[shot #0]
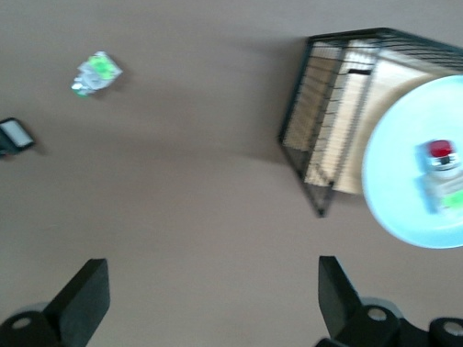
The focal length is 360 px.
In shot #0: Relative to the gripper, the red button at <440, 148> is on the right.
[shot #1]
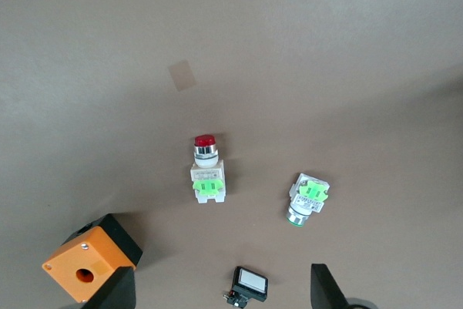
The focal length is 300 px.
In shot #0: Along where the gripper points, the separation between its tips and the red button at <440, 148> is 18.8 centimeters.
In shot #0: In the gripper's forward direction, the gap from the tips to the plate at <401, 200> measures 21.1 centimeters.
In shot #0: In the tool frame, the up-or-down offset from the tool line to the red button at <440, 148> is 2.8 centimeters up.
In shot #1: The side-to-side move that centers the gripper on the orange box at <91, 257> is 16.9 centimeters to the left.
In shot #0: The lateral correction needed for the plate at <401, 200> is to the right.
